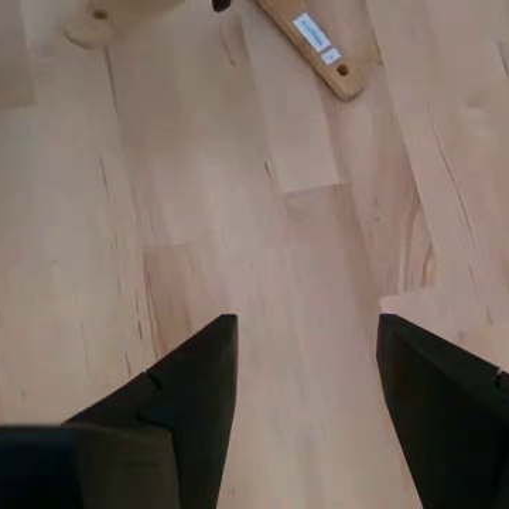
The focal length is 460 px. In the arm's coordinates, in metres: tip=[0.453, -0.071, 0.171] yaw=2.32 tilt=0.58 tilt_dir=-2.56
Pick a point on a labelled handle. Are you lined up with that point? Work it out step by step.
Labelled handle: pixel (323, 53)
Spot straight below the gripper: (255, 352)
Error right in the picture ~ 0.043 m
Error up in the picture ~ 0.194 m
Picture right, in the arm's axes = (cos(yaw), sin(yaw)) = (cos(2.32), sin(2.32)) = (-0.681, 0.732)
Picture up, in the arm's axes = (-sin(yaw), cos(yaw)) = (-0.732, -0.681)
Move = error right * picture right + error up * picture up = 0.043 * (-0.681, 0.732) + 0.194 * (-0.732, -0.681) = (-0.171, -0.101) m
New position = tip + move = (0.453, -0.071) + (-0.171, -0.101) = (0.282, -0.172) m
Distance to move = sqrt((-0.171)**2 + (-0.101)**2) = 0.199 m
Lined up (within 0.02 m)? 0.199 >= 0.02, so no
